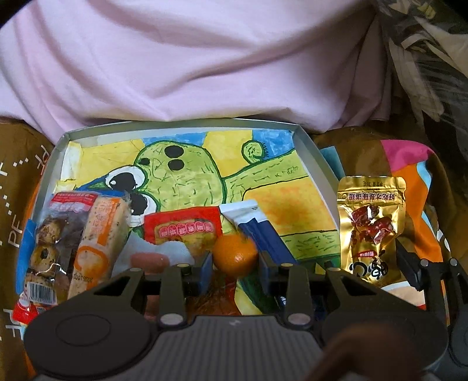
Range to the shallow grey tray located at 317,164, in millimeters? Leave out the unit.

283

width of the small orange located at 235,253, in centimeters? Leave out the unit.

3.1

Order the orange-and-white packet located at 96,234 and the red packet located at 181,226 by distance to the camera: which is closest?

orange-and-white packet

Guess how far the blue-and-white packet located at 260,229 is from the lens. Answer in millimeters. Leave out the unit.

208

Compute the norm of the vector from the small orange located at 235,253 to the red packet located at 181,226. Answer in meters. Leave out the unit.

0.083

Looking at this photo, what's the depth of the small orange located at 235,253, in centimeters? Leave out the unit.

14.0

